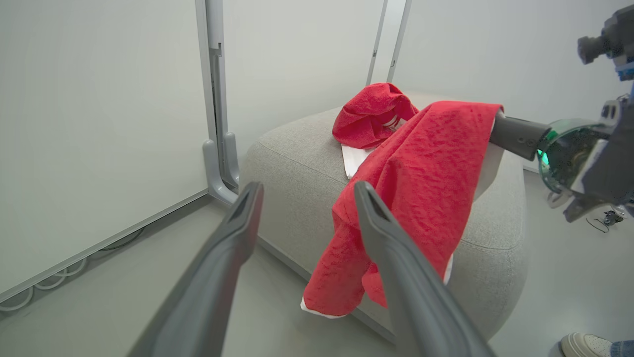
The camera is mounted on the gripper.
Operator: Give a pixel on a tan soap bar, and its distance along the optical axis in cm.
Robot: No tan soap bar in view, so I can't say.
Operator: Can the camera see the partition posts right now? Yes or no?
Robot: Yes.
